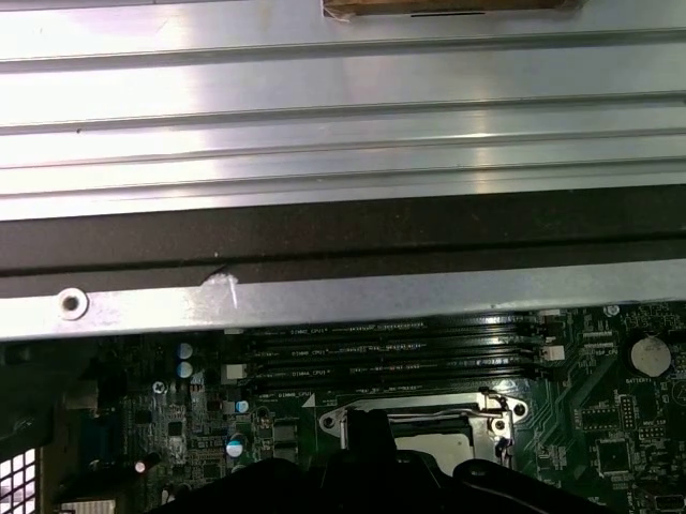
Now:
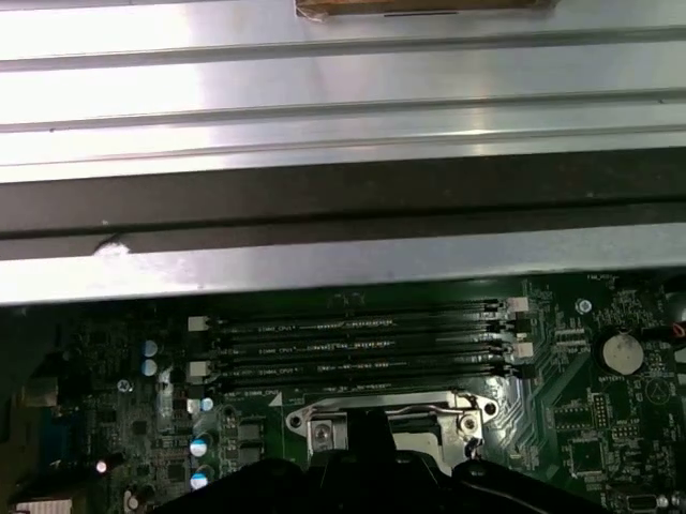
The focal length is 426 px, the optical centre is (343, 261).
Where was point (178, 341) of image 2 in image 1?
[212, 343]
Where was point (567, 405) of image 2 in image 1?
[595, 406]
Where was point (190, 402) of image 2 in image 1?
[225, 403]
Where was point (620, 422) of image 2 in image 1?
[646, 423]
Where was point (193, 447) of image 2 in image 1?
[229, 447]
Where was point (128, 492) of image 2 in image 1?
[165, 491]
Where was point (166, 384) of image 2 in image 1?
[201, 386]
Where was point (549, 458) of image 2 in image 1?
[577, 458]
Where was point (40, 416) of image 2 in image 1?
[79, 417]
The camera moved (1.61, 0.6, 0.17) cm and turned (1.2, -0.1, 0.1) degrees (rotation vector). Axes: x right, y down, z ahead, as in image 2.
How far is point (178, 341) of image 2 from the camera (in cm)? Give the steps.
Match in image 1: (212, 343)
Lens distortion: small
Without the rotation = (212, 343) rotated by (-1.2, 0.1, -0.1) degrees = (212, 352)
Disparity in x = 212 - 178 = 34 px
Pixels from centre = 212 - 343 = -131 px
Depth = (focal length * move right - pixels from centre * move ahead) / disparity = (426 * 1.61 - (-131) * 0.17) / 34 = (685.86 - (-22.27)) / 34 = 708.13 / 34 = 20.8 cm
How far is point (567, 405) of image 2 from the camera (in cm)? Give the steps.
Match in image 1: (595, 406)
Lens distortion: small
Without the rotation = (595, 406) rotated by (-1.2, 0.1, -0.1) degrees = (598, 416)
Disparity in x = 598 - 567 = 31 px
Pixels from centre = 598 - 343 = 255 px
Depth = (focal length * move right - pixels from centre * move ahead) / disparity = (426 * 1.61 - 255 * 0.17) / 31 = (685.86 - 43.35) / 31 = 642.51 / 31 = 20.7 cm
